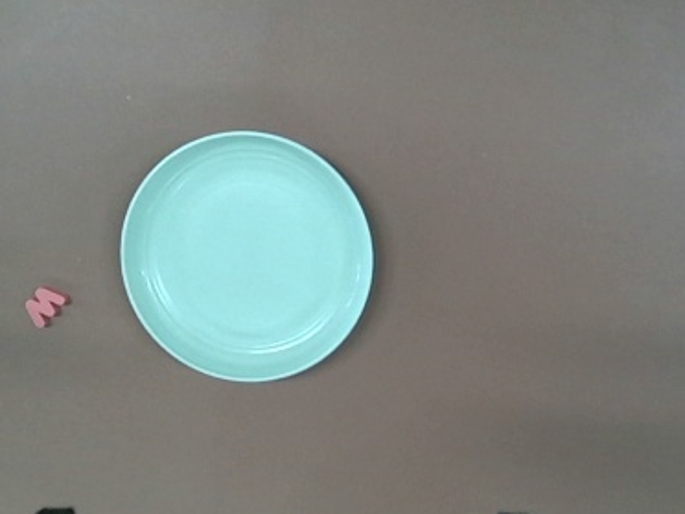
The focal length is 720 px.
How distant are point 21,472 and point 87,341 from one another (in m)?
0.142

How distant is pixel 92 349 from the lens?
1.985ft

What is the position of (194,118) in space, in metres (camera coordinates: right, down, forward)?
(-0.117, -0.109, 0.567)

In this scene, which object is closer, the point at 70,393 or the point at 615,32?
the point at 615,32

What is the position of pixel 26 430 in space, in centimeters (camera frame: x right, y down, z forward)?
(-27.9, 15.3, 62.2)

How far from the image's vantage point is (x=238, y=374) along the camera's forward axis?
0.581 meters

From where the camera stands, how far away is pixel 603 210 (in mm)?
557

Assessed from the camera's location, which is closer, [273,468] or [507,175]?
[507,175]

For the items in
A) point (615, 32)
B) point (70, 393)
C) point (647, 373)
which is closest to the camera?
point (615, 32)

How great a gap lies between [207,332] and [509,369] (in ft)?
0.820

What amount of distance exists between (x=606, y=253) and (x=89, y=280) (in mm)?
423

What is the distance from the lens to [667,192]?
1.810ft

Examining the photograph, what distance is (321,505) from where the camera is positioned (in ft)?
2.016

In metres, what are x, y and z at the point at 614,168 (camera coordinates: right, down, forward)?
(0.210, -0.068, 0.551)

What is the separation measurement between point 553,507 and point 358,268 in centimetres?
26.7

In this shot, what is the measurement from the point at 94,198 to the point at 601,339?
428 mm

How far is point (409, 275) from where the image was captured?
22.66 inches

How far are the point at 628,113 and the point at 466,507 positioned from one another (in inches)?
13.71

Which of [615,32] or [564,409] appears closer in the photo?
[615,32]

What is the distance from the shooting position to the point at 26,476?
2.065 ft

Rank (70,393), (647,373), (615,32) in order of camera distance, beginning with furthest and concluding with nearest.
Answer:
(70,393) → (647,373) → (615,32)

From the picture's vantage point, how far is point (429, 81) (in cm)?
55.0

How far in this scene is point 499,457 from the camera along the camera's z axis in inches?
23.46
